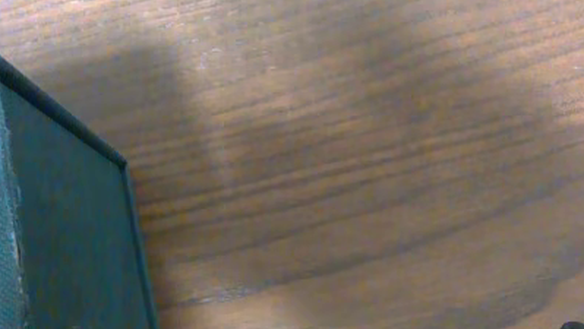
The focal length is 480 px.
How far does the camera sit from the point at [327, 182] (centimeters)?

Approximately 18.6 centimetres

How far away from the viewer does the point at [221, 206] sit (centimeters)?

Approximately 18.5 centimetres

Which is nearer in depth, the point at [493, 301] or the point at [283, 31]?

The point at [493, 301]

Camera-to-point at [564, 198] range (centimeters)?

Approximately 17.9 centimetres

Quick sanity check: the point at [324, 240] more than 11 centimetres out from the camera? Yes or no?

Yes

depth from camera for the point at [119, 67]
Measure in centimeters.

Approximately 20.5 centimetres

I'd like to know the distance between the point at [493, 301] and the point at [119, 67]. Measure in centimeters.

Approximately 17.7 centimetres

